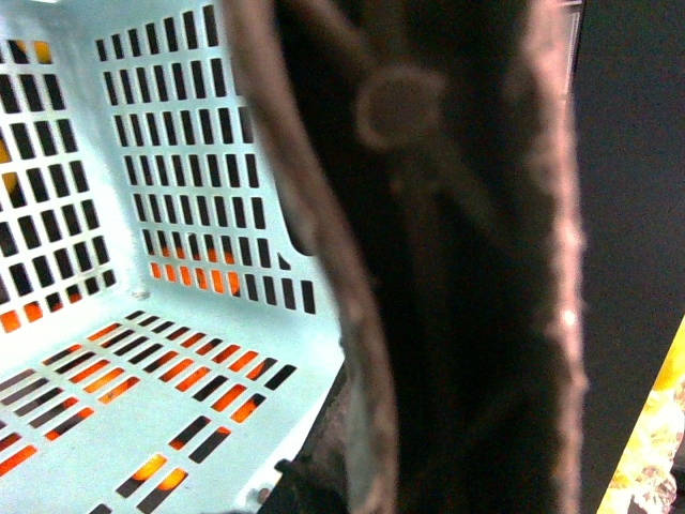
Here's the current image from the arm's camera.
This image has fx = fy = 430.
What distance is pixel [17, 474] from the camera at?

Depth: 20.3 centimeters.

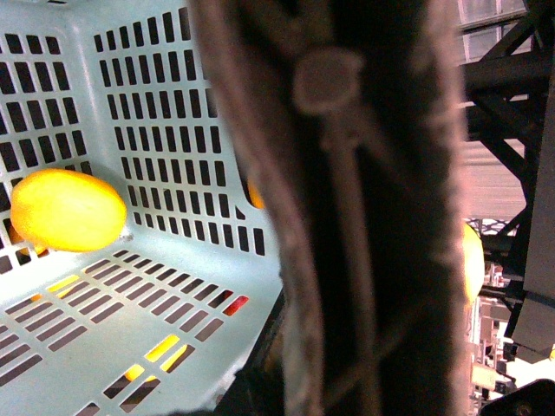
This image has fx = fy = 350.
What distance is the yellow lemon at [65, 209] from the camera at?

Depth: 25.1 centimeters.

